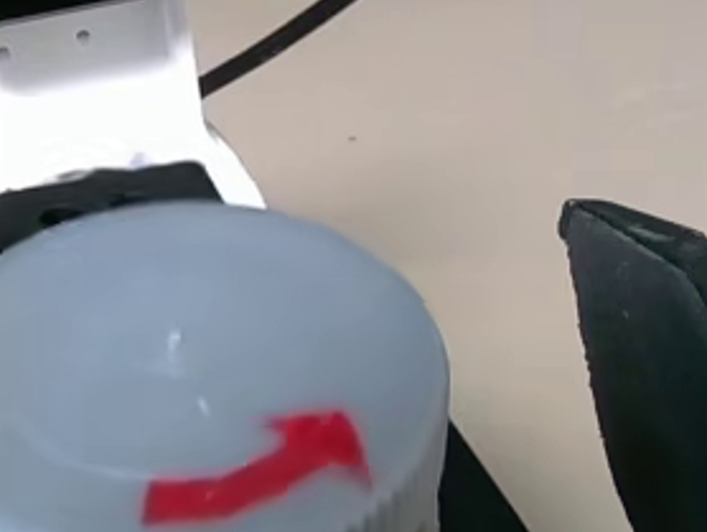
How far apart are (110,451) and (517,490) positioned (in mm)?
265

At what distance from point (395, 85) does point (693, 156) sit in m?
0.157

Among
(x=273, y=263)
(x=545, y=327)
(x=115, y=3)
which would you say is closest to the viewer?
(x=273, y=263)

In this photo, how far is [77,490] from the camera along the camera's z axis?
0.085m

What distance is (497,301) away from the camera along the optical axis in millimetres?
410

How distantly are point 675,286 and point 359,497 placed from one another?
0.128ft

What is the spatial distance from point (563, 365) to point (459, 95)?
21.1 cm

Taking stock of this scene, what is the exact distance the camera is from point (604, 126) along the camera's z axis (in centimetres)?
51.7

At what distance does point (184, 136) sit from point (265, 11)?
1.653 ft

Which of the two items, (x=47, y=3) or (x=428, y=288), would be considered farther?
(x=428, y=288)

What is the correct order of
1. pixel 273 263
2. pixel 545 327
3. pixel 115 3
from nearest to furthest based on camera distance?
pixel 273 263 < pixel 115 3 < pixel 545 327

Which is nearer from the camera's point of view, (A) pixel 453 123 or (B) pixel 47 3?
(B) pixel 47 3

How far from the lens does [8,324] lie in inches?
3.81

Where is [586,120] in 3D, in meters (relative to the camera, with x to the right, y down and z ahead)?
(0.114, -0.074, 0.522)

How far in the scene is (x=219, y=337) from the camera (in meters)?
0.100

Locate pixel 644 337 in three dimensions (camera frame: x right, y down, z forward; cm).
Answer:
(2.9, 0.7, 11.0)

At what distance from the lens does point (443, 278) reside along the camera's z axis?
1.383ft

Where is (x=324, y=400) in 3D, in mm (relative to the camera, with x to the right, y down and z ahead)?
(-3, 12, 96)

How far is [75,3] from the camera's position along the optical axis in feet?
0.475

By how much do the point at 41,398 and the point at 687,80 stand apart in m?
0.517

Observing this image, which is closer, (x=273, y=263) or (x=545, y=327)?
(x=273, y=263)

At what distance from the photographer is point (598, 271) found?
121 mm

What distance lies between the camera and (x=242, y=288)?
106 millimetres
